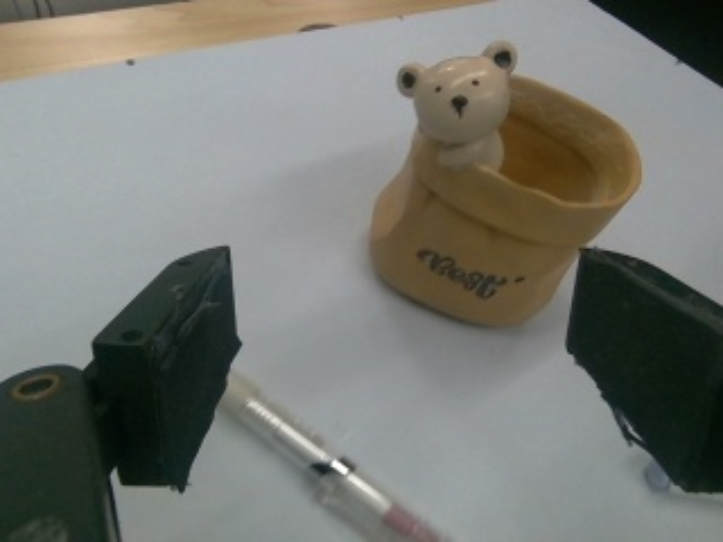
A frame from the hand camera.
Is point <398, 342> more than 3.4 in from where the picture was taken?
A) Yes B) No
A)
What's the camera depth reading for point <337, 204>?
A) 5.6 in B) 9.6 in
B)
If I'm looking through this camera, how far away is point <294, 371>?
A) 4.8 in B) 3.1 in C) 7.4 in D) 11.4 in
C)
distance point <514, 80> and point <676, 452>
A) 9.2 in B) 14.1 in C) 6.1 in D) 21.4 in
C)
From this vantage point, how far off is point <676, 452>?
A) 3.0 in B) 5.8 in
A)
